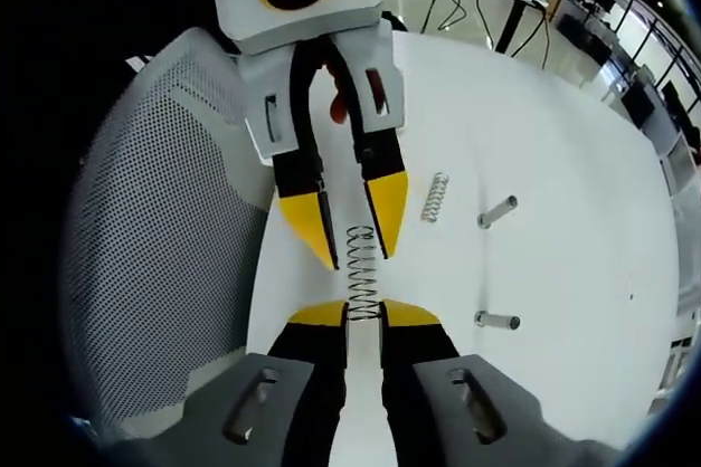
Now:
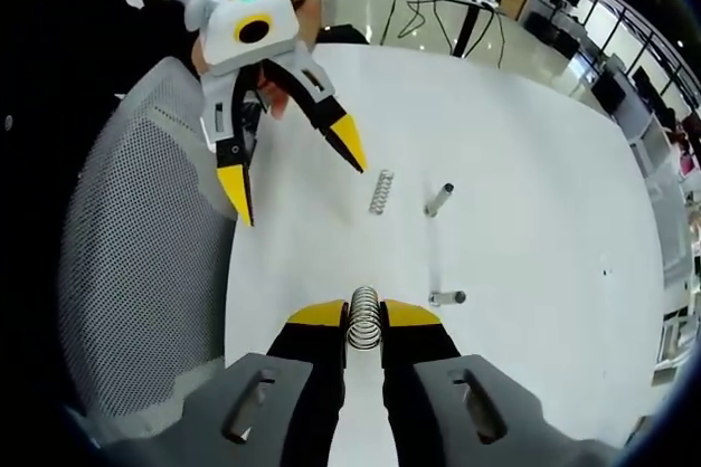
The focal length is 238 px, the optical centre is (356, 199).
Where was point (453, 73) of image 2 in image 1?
[505, 72]
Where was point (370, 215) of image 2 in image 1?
[422, 222]
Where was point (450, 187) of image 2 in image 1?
[513, 200]
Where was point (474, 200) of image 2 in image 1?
[526, 214]
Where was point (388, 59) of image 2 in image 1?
[440, 51]
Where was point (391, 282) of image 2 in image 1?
[438, 297]
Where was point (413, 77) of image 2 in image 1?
[466, 72]
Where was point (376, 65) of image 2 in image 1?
[427, 55]
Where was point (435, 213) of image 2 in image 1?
[489, 225]
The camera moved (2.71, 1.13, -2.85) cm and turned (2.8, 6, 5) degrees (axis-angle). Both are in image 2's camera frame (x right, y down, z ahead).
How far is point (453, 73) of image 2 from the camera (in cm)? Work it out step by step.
Same point in image 1: (505, 72)
Lens distortion: too large to triangulate
Depth ~ 39.3 cm
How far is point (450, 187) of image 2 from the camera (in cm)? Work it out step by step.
Same point in image 1: (513, 200)
Lens distortion: too large to triangulate
Depth ~ 21.2 cm
